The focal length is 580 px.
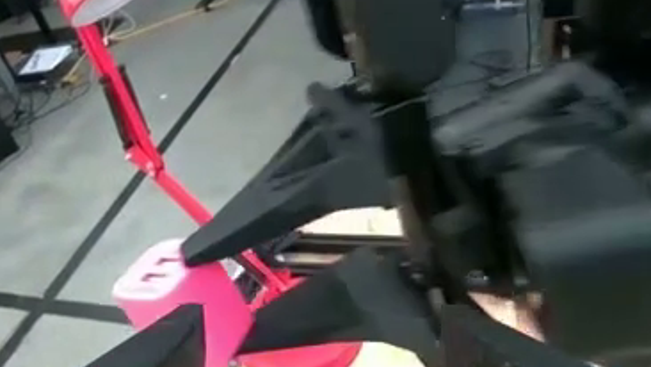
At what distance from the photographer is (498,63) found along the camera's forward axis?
232.2cm

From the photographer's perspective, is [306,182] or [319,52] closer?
[306,182]

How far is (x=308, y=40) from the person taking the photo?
361.0 centimetres

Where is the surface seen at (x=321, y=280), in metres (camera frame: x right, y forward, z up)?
(-0.002, 0.228, -0.039)

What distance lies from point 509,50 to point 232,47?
6.517ft

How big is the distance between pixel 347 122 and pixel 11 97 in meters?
4.074

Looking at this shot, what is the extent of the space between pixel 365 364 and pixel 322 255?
173 mm

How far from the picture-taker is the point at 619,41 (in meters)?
0.204

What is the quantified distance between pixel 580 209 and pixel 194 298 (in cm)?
11.9

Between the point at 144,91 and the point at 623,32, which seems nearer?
the point at 623,32

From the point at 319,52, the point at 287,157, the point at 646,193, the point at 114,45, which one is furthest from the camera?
the point at 114,45

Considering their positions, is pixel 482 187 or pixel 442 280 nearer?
pixel 482 187

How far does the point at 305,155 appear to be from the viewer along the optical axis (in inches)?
8.02

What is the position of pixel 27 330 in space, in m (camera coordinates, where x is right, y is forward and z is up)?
(-1.142, 2.074, -0.559)

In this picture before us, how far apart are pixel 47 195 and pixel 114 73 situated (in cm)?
260.7

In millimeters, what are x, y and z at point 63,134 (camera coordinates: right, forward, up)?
(-1599, 3412, 300)

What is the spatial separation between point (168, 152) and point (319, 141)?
2.825m

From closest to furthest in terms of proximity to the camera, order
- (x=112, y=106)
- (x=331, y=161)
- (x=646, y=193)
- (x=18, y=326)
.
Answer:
1. (x=646, y=193)
2. (x=331, y=161)
3. (x=112, y=106)
4. (x=18, y=326)

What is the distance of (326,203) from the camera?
7.21 inches

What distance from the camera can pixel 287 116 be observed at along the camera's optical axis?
290.4cm

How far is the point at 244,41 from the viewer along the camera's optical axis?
3850 millimetres

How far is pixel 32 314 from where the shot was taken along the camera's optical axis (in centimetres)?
214.6

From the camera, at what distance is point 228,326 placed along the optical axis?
0.650 feet
